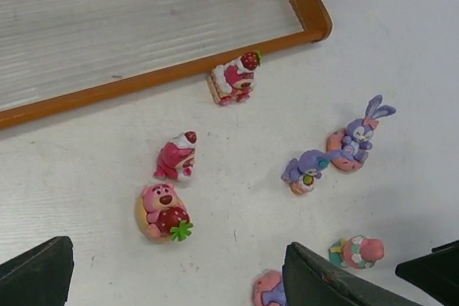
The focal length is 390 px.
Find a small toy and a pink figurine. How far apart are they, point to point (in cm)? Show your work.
Small toy: at (352, 139), depth: about 51.7 cm
Pink figurine: at (177, 157), depth: about 40.0 cm
Difference across the image: about 23.5 cm
Depth difference = 51.7 - 40.0 = 11.7 cm
Distance = sqrt(difference across the image^2 + depth difference^2) = sqrt(23.5^2 + 11.7^2) = 26.3 cm
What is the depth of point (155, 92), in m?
0.461
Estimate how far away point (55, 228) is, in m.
0.388
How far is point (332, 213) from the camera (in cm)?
51.8
